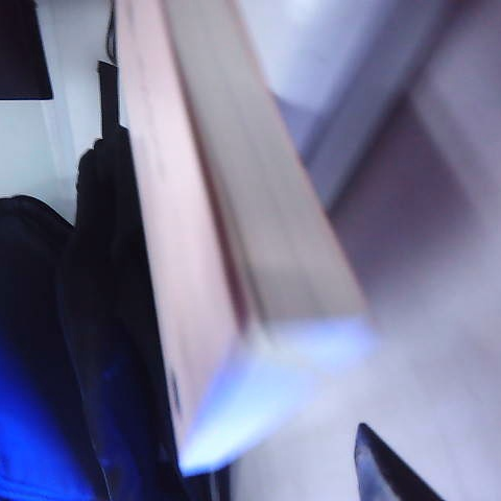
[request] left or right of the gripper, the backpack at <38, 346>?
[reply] Left.
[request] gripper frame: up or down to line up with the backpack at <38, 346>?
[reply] Down.
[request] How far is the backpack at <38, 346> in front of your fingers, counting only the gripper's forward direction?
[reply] About 27.1 cm.
